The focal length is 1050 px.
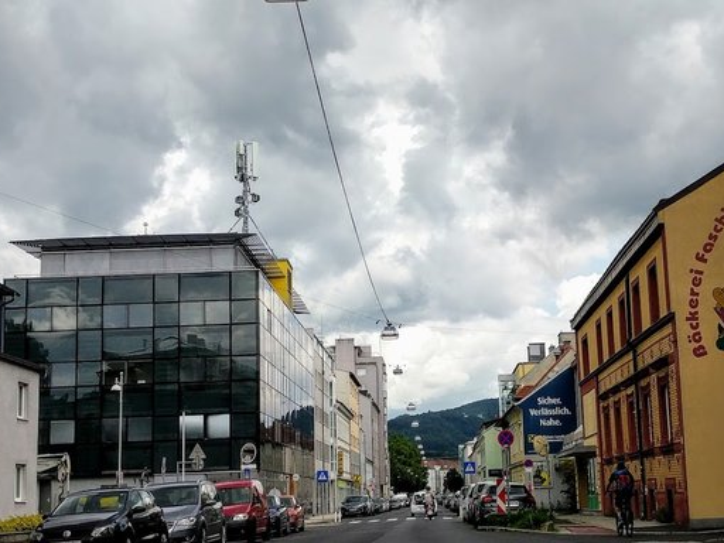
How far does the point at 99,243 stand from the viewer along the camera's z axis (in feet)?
191

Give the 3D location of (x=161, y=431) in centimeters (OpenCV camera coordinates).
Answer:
(-1017, 817, 5386)

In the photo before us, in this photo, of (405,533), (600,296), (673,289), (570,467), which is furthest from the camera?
(570,467)

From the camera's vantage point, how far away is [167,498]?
23.7 meters

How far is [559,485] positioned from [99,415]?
24.4m

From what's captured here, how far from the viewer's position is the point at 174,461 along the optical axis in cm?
5312

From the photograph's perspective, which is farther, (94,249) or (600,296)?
(94,249)

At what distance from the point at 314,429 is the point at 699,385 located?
5420 centimetres

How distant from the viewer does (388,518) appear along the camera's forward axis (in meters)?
65.5

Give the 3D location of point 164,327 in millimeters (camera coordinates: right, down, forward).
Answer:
(-10341, 2930, 55517)

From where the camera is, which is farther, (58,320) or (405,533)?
(58,320)

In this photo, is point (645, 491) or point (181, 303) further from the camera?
point (181, 303)

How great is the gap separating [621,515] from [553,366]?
4548 centimetres

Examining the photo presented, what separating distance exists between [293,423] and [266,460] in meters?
10.3

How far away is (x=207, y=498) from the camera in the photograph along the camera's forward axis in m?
24.3

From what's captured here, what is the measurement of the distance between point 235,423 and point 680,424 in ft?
102

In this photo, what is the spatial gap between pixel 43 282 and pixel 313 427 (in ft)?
90.0

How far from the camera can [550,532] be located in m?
29.4

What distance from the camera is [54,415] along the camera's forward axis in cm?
5495

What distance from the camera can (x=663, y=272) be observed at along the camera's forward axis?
92.0ft

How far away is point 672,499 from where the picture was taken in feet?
93.6

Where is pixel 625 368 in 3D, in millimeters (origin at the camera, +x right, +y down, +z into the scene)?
(8820, 3241, 34994)

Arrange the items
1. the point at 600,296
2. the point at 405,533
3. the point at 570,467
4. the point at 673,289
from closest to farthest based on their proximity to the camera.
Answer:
1. the point at 673,289
2. the point at 405,533
3. the point at 600,296
4. the point at 570,467
